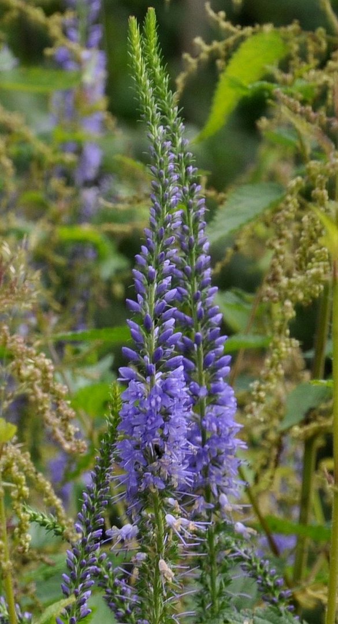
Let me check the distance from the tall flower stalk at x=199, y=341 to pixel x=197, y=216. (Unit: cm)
Looks like 4 cm.

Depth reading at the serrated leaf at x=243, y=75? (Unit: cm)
Close to 56 cm.

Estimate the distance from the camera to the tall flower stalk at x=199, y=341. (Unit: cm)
About 42 cm from the camera.

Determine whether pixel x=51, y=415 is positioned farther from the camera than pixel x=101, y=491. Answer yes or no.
Yes.

